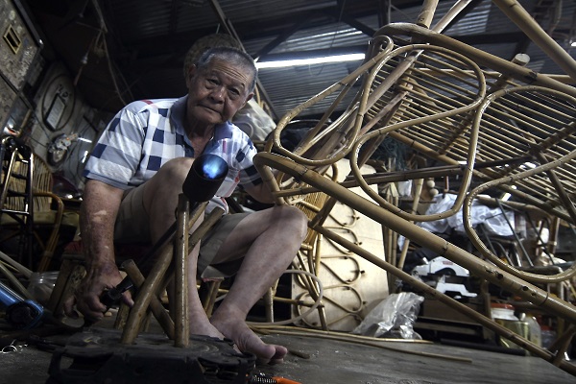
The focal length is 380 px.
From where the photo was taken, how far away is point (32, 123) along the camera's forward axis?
14.0ft

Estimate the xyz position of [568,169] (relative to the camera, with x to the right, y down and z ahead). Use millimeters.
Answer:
(899, -72, 1212)

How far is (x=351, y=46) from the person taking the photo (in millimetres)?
4641

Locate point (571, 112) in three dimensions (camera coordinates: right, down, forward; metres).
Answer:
(0.87, -0.24, 1.16)

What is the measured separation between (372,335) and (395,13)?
371 centimetres

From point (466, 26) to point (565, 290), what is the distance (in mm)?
3395

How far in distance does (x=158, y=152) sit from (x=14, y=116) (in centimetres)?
375

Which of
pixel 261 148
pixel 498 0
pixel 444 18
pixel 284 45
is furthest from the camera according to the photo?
pixel 284 45

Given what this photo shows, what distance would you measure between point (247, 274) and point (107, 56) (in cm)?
386

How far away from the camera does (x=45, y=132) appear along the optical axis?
4574 mm

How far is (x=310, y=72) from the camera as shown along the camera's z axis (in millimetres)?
5199

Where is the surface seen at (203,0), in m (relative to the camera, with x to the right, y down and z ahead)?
(-0.90, -2.02, 4.00)

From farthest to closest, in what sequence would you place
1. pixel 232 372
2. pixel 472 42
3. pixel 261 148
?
pixel 472 42, pixel 261 148, pixel 232 372

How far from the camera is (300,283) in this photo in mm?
2574

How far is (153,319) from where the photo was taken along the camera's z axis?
1.88 metres

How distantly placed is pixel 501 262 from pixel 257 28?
4.49 m

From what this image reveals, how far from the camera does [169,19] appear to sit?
4.55m

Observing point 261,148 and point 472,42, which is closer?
point 261,148

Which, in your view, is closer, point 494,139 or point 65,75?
point 494,139

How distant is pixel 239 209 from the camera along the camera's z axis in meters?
2.04

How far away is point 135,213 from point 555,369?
1.81 meters

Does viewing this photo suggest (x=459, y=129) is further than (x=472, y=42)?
No

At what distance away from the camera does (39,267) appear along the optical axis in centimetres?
244
